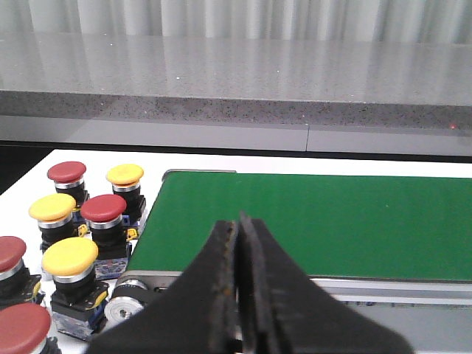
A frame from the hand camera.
To grasp the yellow button at (69, 257), what opening width is needed?
Answer: 0.037 meters
0.074 meters: is the red button at (104, 208) wider than that? (yes/no)
Answer: no
